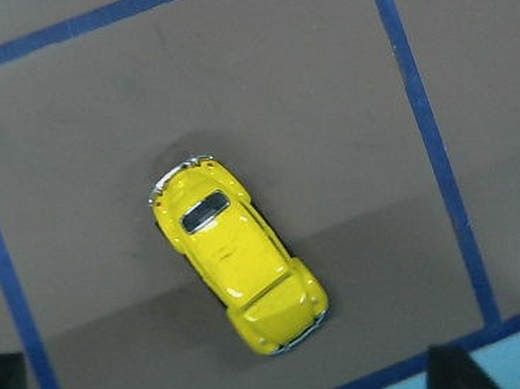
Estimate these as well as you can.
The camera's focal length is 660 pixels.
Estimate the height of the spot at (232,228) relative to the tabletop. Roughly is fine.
32 mm

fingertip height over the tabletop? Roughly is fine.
193 mm

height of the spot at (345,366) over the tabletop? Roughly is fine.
0 mm

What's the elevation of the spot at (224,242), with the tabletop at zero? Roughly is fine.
32 mm

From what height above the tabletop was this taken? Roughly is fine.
349 mm

